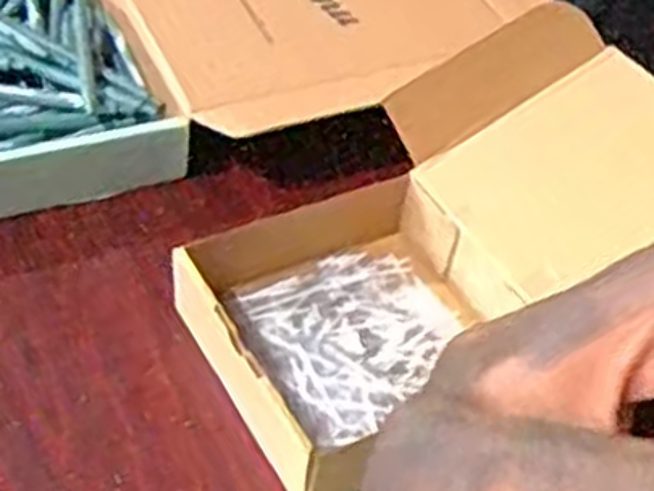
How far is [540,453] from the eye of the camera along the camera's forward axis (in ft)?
0.527

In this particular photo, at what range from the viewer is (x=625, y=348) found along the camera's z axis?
16.8 centimetres

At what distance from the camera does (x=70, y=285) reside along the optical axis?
642 mm

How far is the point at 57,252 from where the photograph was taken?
0.651m

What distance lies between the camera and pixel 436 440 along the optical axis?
6.59 inches

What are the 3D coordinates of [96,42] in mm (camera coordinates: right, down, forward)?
(-159, -140, 723)

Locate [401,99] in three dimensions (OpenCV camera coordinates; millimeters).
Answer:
(46, -91, 659)

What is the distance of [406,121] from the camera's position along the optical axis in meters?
0.665

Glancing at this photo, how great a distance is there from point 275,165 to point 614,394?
1.728 ft

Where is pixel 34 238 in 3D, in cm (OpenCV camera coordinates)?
(-18.0, -0.5, 65.2)

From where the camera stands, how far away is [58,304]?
63.3cm

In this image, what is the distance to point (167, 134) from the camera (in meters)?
0.659

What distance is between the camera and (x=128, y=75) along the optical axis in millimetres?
719
